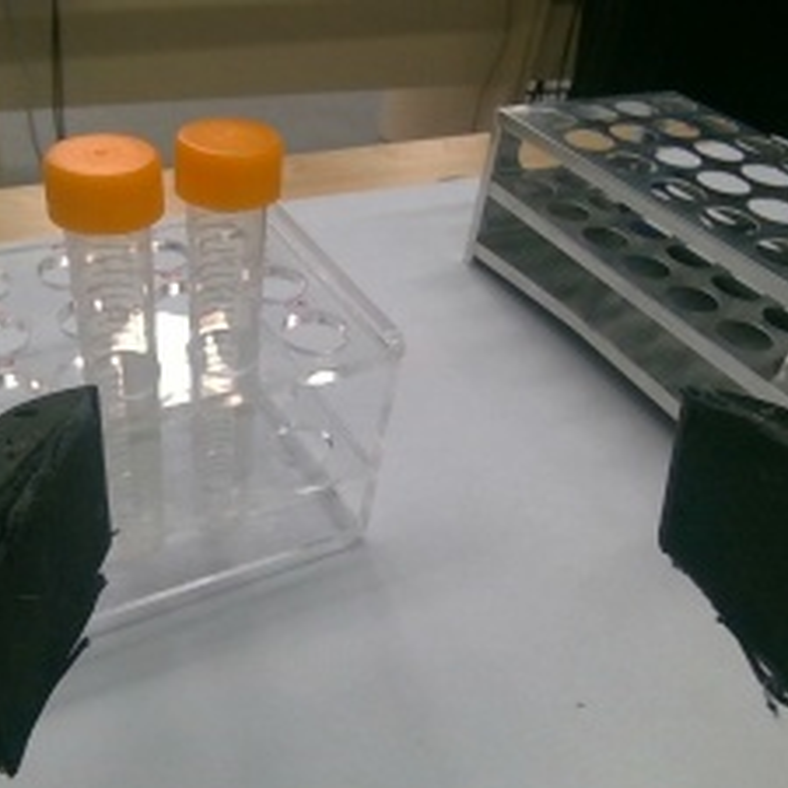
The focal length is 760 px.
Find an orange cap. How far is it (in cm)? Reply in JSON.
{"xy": [103, 169], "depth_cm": 13.1}
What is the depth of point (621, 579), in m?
0.23
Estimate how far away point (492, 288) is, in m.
0.35
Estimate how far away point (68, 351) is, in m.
0.17
